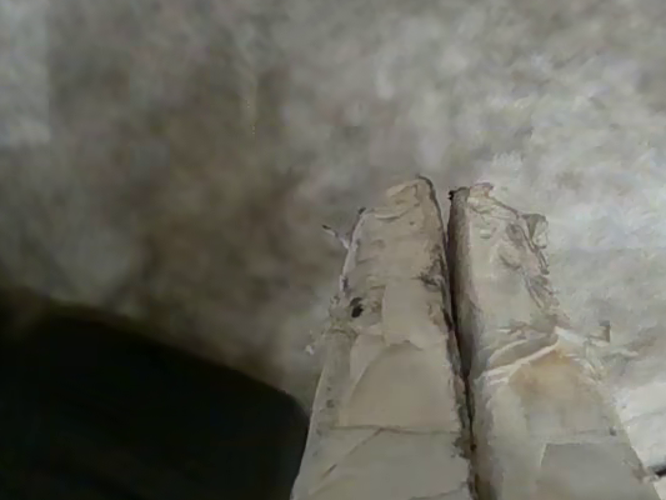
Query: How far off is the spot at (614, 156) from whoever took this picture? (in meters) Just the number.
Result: 0.454
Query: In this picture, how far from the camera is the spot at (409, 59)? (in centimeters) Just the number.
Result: 43.4
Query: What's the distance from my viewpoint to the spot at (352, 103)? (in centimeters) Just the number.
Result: 45.0
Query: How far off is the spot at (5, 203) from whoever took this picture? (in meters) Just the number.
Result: 0.507
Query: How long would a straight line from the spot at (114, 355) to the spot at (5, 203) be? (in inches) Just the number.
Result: 4.7
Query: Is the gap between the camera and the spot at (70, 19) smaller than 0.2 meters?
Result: No
